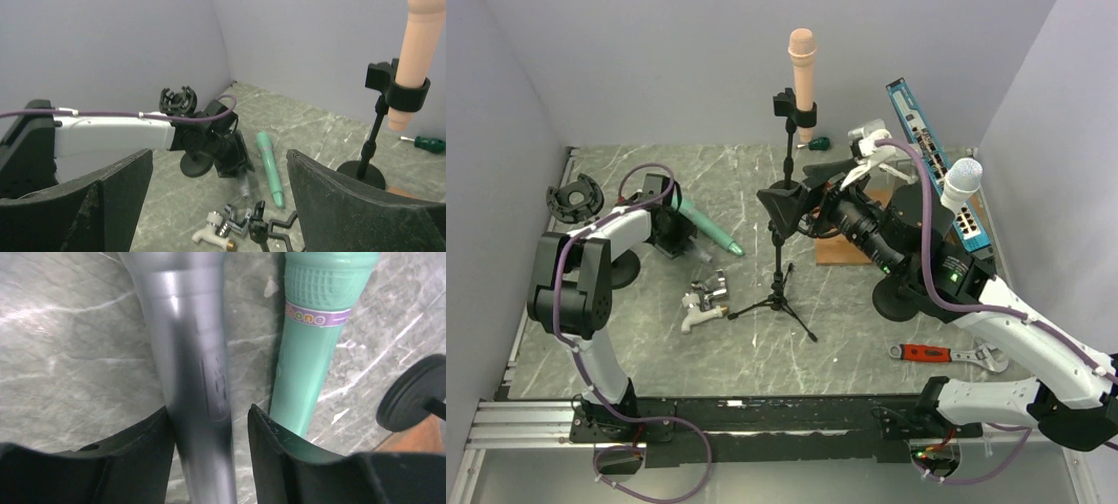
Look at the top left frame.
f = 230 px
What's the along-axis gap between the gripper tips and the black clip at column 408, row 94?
Approx. 15.3 centimeters
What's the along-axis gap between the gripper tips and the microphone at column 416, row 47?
Approx. 17.5 centimeters
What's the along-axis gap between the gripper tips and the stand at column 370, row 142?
Approx. 18.8 centimeters
